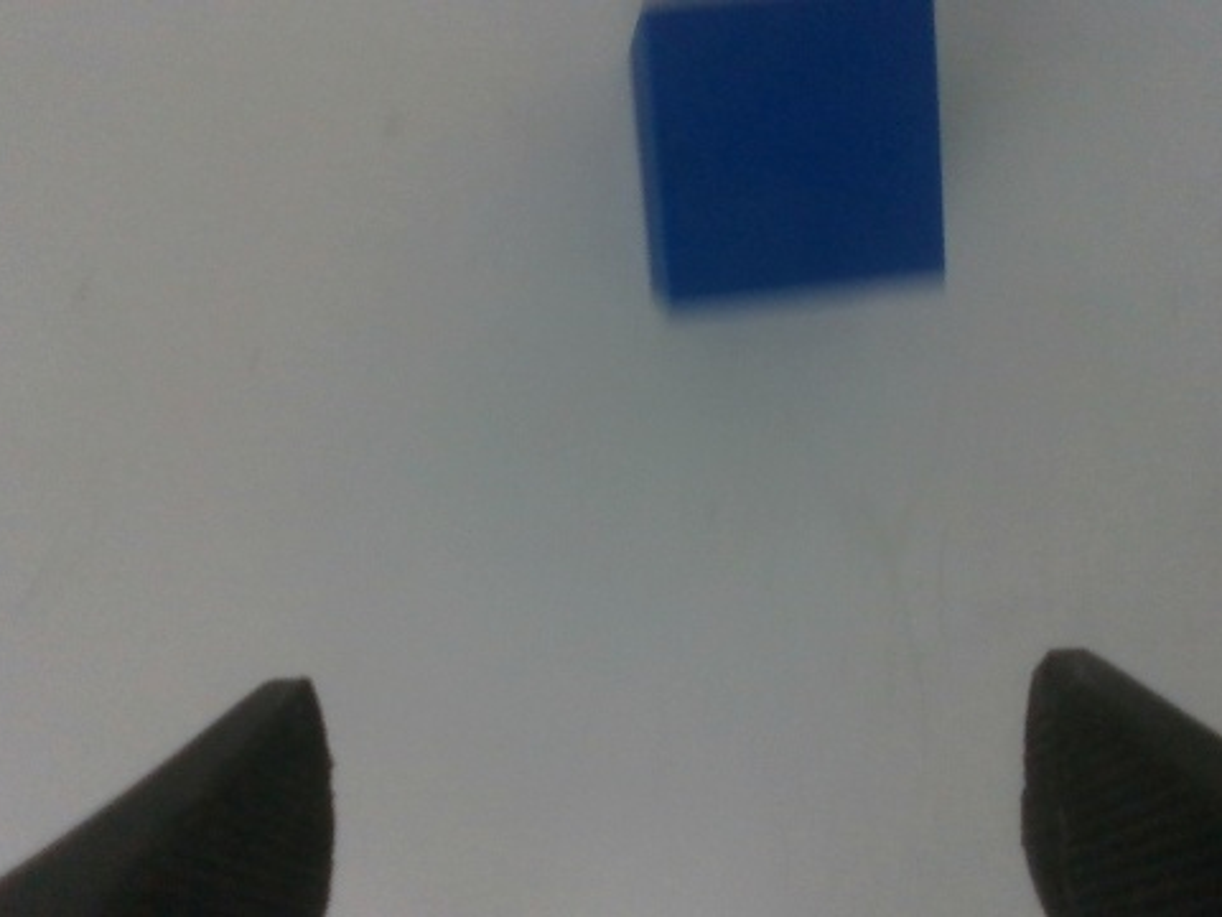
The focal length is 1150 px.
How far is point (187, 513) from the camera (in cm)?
25.2
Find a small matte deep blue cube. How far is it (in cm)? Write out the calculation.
Position in the image: (785, 85)
Opposite edges: (642, 158), (937, 137)
Apparent size = √((937 - 642)² + (158 - 137)²) = 296 px
Real size ≈ 5.1 cm
Distance = focal length × real size / apparent size = 1150 × 5.1 / 296 = 19.8 cm
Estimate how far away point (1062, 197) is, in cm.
25.4
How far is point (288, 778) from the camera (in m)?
0.10
